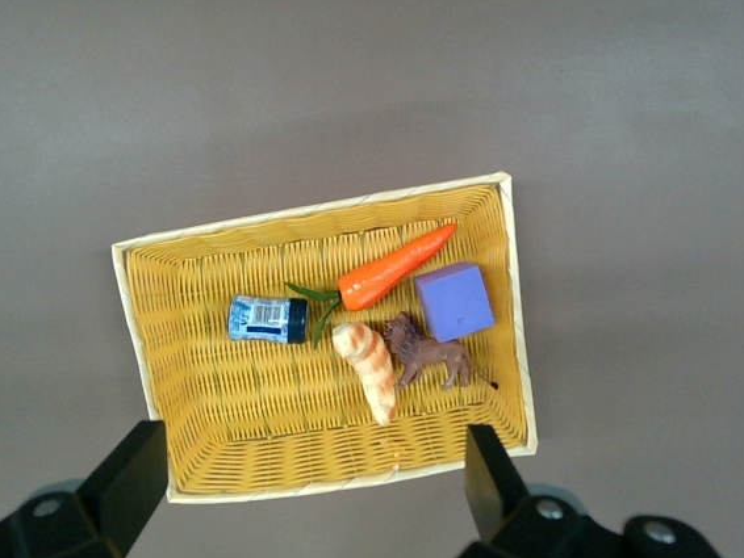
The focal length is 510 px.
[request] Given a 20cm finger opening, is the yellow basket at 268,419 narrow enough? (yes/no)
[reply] No.
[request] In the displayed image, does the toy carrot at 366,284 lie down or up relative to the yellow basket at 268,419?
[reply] Up.
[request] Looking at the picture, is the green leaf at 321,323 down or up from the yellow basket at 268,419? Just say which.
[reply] Up.
